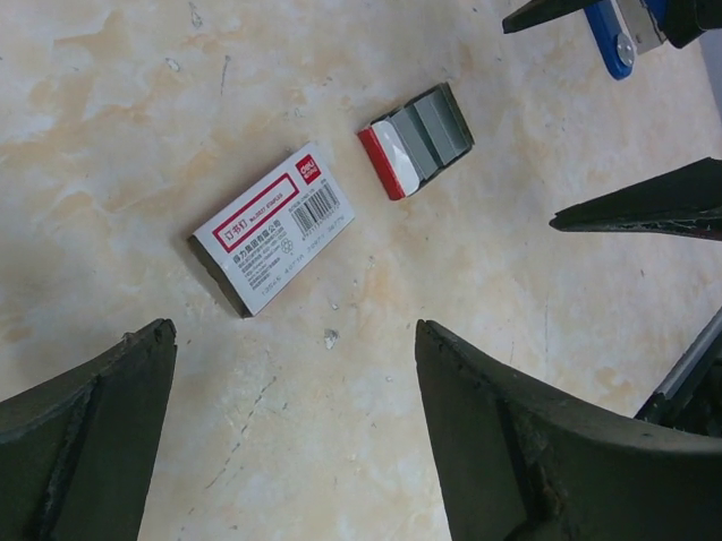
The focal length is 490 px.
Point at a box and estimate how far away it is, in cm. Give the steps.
Pixel: (266, 234)
Edges: (247, 191), (305, 265)
Size in the image = √((305 - 247)² + (265 - 191)²) = 94 px
True size ≈ 3.8 cm
Depth = focal length · true size / size in the image = 490 · 3.8 / 94 = 19.8 cm
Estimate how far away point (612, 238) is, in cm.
36.8
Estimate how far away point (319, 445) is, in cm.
20.6
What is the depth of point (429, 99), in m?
0.26
